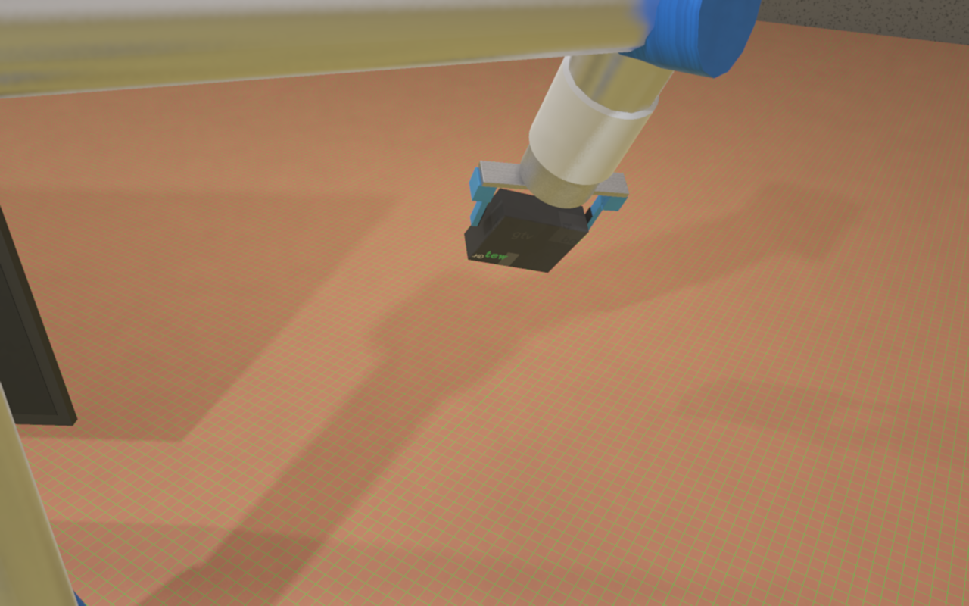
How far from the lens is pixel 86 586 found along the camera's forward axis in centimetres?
59.7

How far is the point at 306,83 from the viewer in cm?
178.8

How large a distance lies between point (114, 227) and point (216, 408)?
1.649 feet

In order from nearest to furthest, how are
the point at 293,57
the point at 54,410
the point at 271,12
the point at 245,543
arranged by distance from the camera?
the point at 271,12 < the point at 293,57 < the point at 54,410 < the point at 245,543

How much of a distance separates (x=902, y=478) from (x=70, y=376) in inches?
33.51

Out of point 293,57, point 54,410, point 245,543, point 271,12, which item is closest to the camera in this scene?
point 271,12

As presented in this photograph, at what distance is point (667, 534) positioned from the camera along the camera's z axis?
0.644 m

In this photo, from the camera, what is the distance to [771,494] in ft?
2.243

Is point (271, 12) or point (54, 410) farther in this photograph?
point (54, 410)

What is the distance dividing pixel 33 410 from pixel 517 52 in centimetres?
46.5

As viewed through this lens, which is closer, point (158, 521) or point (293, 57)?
point (293, 57)

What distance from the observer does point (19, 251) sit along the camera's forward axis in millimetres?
1070

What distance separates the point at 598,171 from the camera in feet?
1.818

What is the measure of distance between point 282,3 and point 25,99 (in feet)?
5.514

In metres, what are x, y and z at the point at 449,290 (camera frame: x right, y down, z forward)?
(-0.046, -0.016, 0.985)

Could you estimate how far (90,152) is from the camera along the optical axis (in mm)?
1400

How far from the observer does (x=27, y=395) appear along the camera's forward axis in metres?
0.580

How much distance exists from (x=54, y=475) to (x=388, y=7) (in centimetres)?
58.4

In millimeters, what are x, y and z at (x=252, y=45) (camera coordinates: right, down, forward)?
(-96, -107, 315)

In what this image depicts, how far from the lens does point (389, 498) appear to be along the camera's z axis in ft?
2.224

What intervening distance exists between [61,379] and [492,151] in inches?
37.88

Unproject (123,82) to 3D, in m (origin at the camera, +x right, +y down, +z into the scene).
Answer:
(-0.145, -0.089, 0.304)

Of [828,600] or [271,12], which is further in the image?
[828,600]
